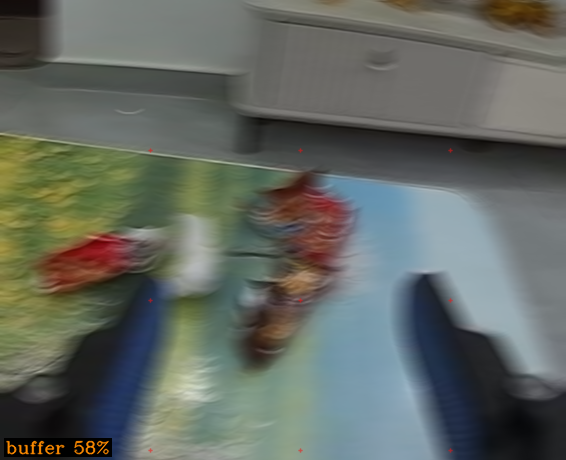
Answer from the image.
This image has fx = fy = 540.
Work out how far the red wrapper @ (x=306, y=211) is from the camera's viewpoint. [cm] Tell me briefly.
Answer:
That's 43.6 cm.
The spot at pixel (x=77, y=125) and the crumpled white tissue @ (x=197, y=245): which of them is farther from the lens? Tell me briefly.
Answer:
The spot at pixel (x=77, y=125) sits farther back.
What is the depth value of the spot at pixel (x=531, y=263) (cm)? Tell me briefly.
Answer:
It's 122.5 cm away.
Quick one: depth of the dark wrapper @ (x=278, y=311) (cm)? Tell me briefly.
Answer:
36.2 cm or so.
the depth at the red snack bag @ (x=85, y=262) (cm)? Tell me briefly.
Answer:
Around 37.1 cm.
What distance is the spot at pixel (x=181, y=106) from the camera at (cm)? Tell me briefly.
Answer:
The depth is 156.8 cm.
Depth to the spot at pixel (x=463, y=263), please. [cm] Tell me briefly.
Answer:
I'd say 46.9 cm.
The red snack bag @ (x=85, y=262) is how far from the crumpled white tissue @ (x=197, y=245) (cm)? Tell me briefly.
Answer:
Close to 8.5 cm.
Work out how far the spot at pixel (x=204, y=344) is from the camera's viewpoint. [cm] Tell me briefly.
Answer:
I'd say 36.7 cm.
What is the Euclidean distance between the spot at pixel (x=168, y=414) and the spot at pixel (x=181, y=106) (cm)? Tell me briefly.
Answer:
~135.9 cm
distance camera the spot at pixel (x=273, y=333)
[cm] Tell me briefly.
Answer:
Looks like 36.0 cm.
